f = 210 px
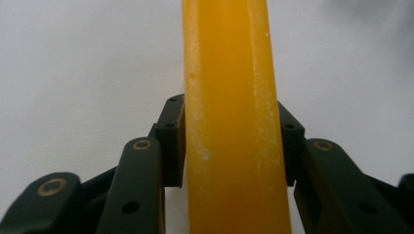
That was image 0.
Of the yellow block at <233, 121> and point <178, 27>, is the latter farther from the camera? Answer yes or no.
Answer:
yes
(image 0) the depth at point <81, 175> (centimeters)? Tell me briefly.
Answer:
12.0 centimetres.
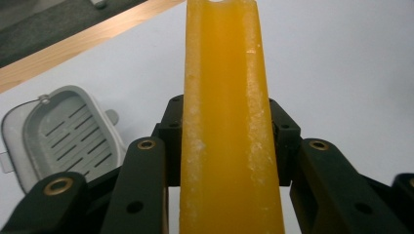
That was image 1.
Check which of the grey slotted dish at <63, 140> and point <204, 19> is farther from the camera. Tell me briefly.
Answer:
The grey slotted dish at <63, 140>, by depth.
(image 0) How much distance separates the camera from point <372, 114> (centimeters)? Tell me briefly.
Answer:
I'd say 13.9 centimetres.
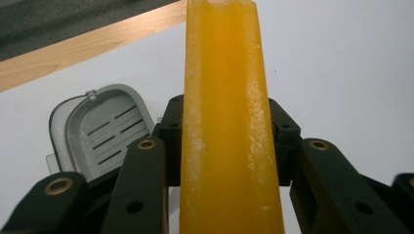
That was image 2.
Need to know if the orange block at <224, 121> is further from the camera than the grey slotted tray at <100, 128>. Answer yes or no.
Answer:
no
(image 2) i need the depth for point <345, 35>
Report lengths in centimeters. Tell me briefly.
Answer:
31.7 centimetres from the camera.
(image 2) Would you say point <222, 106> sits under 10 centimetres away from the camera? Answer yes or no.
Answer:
yes
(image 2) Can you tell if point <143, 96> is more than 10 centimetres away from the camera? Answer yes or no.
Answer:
yes
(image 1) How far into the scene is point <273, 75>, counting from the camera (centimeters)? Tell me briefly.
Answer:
Depth: 29.7 centimetres.
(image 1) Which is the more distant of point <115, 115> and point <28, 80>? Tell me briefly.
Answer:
That would be point <28, 80>.
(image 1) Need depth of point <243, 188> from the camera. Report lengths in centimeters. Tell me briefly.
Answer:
It's 6.9 centimetres away.
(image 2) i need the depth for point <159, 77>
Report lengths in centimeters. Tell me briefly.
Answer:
About 26.7 centimetres from the camera.
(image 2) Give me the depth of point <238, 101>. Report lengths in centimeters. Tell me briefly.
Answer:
8.0 centimetres from the camera.
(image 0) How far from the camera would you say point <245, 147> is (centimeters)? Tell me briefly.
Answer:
The depth is 7.1 centimetres.
